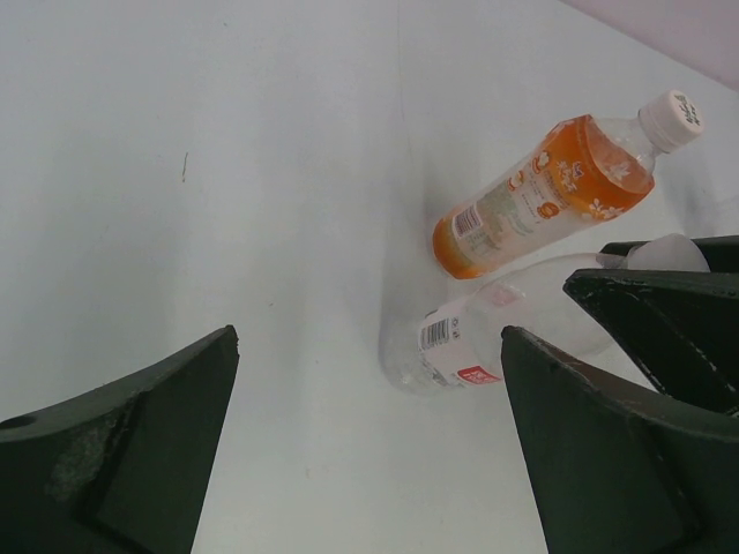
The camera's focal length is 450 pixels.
From the image, the width of the bottle seen at column 586, row 176 is estimated at 2.7 inches.
Measured end to end, the bottle seen at column 586, row 176 is approximately 8.3 inches.
From the lens, the bottle seen at column 586, row 176 is about 10.7 inches away.
The real width of the white cap seen at column 671, row 120 is roughly 1.2 inches.
